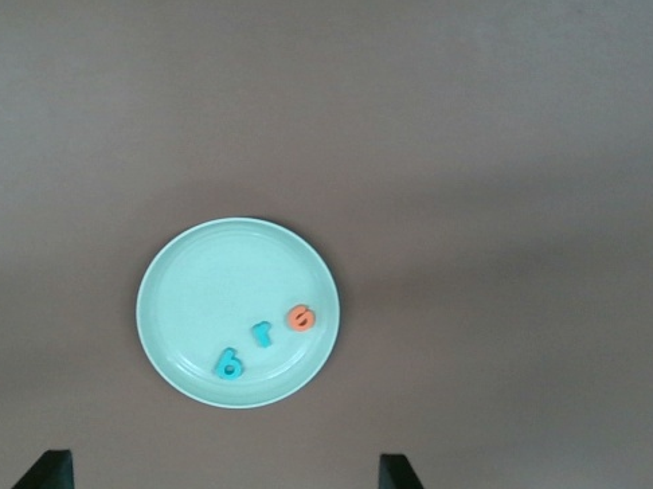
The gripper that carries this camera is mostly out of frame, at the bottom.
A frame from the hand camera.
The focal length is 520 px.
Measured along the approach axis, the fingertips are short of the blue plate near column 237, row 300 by 37 centimeters.
